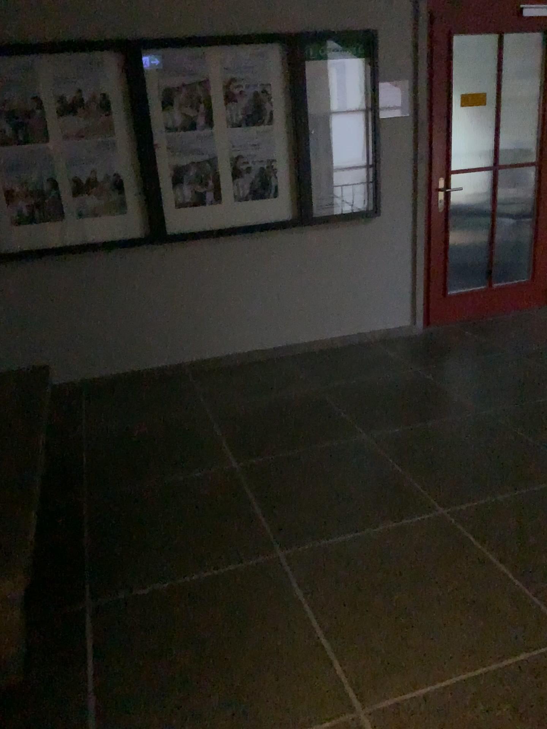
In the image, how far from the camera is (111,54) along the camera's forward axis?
3379 mm

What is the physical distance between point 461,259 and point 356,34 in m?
1.84

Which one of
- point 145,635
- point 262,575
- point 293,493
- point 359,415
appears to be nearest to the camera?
point 145,635

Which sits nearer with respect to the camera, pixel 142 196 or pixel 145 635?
pixel 145 635

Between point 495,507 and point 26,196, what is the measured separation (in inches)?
116

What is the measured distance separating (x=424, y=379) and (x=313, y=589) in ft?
6.35

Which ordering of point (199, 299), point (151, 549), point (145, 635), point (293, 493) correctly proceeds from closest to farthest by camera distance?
point (145, 635) < point (151, 549) < point (293, 493) < point (199, 299)

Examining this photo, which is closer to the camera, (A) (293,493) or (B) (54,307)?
(A) (293,493)

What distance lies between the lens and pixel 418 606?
1901mm

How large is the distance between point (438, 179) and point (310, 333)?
1.39 metres

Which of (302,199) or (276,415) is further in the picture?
(302,199)

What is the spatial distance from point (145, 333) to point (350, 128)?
73.7 inches

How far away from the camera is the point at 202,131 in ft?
12.0

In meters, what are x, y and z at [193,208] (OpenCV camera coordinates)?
(-0.49, -0.92, 3.76)

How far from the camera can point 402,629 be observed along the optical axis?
181 cm

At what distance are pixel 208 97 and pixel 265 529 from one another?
258cm

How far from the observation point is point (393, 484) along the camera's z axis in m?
2.59

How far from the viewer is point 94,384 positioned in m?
3.90

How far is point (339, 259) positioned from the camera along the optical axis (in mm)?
4168

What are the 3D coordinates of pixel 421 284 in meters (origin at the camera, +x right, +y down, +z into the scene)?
(1.09, -0.52, 4.40)

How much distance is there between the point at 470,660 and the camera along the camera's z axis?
1.68 metres

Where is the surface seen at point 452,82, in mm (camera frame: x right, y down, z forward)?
(1245, -1889, 4168)

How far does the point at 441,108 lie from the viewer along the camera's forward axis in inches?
161
